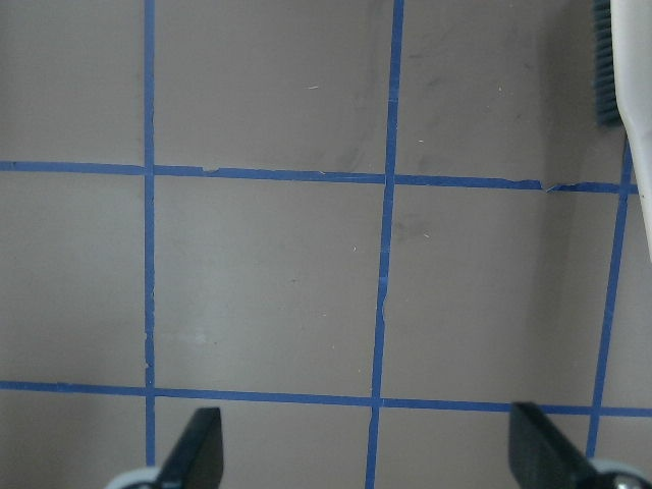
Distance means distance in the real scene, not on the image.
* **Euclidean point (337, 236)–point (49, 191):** 0.30 m
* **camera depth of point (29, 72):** 0.47 m
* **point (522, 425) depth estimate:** 0.14 m
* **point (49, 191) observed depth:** 0.48 m
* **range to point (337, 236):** 0.49 m
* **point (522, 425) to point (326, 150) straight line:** 0.37 m
